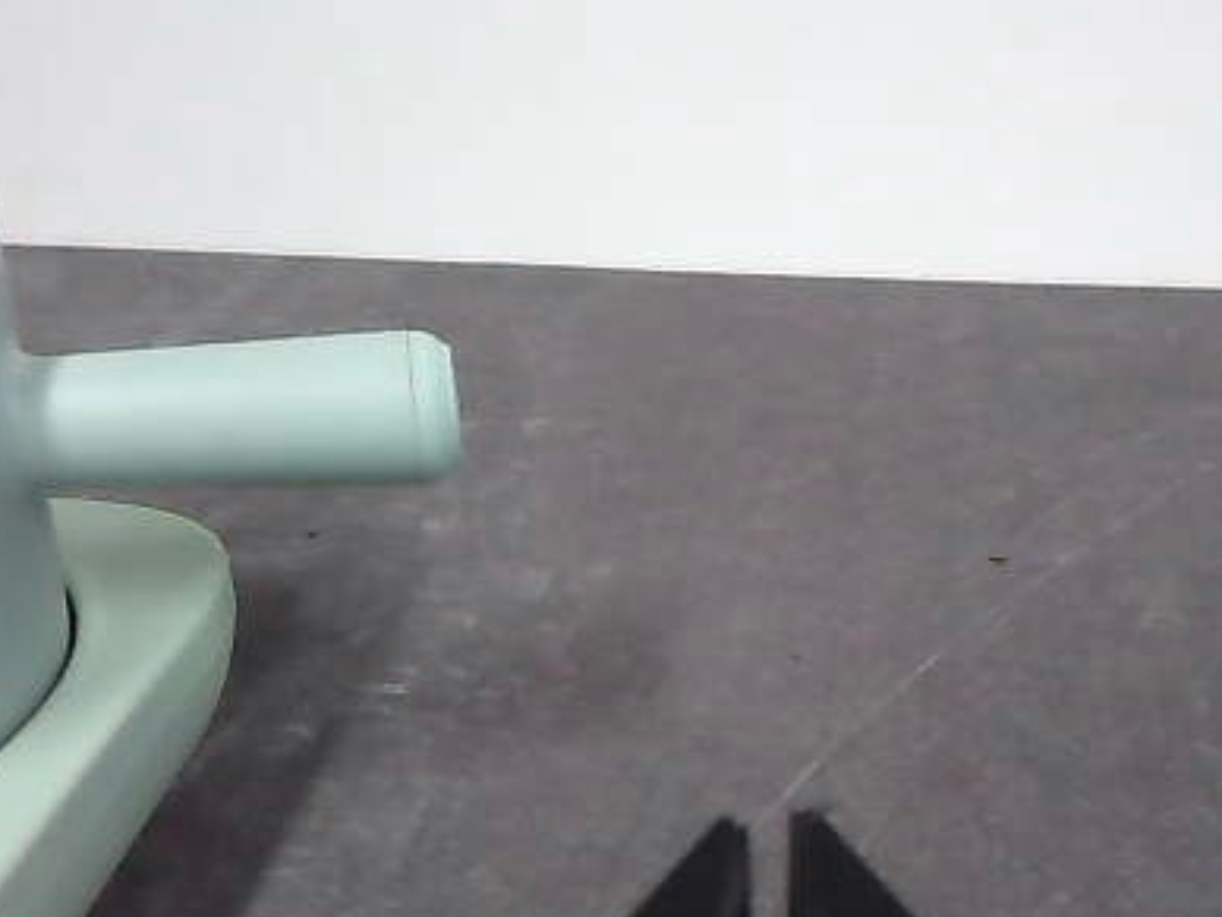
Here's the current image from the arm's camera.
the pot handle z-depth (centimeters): 27.8
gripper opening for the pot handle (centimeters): 2.7
